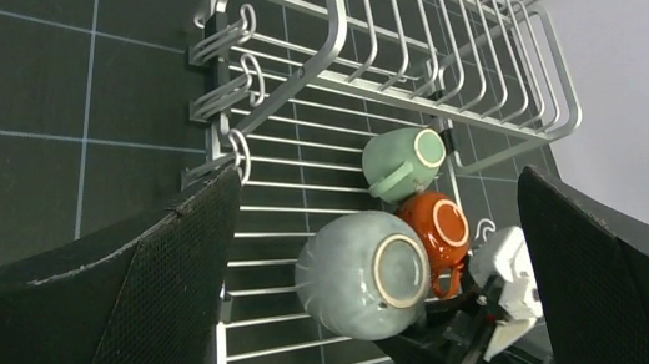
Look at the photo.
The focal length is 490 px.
In order to align with the orange mug seen at <436, 218>, should the arm translate left or right? Reply in plain English.
Horizontally, the orange mug seen at <436, 218> is offset from the gripper to the right.
left or right of the jaws: the mint-green mug seen at <403, 158>
Reply in plain English.
The lateral correction needed for the mint-green mug seen at <403, 158> is to the right.
